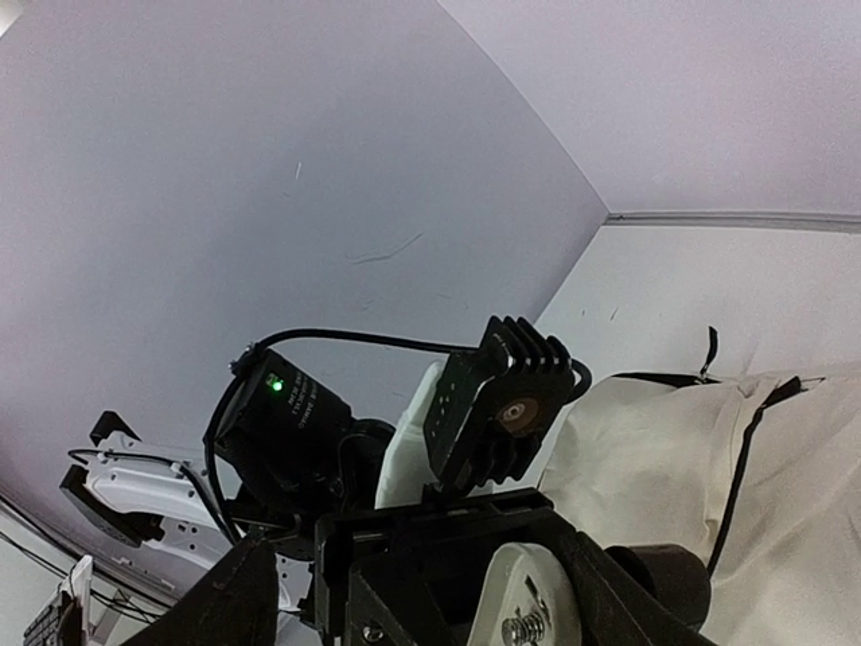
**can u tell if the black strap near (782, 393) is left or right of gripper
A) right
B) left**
A

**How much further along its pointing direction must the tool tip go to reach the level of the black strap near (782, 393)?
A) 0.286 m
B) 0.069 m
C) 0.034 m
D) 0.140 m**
D

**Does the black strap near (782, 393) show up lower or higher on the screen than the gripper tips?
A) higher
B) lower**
A

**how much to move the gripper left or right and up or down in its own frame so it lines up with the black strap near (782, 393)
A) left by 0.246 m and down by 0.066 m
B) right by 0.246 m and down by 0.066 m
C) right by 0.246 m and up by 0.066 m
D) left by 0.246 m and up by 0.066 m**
B

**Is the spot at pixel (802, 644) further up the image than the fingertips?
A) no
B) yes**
A

